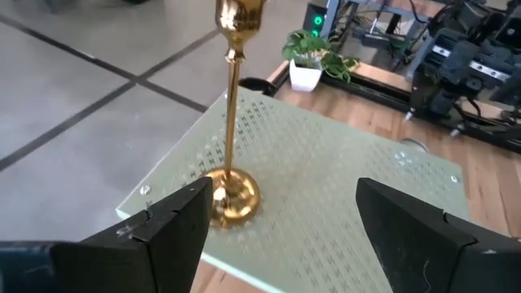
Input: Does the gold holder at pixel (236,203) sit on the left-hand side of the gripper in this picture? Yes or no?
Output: Yes.
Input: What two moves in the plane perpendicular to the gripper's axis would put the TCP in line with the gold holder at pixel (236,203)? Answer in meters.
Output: 0.034 to the left and 0.072 down
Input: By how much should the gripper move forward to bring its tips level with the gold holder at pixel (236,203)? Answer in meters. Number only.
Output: 0.111
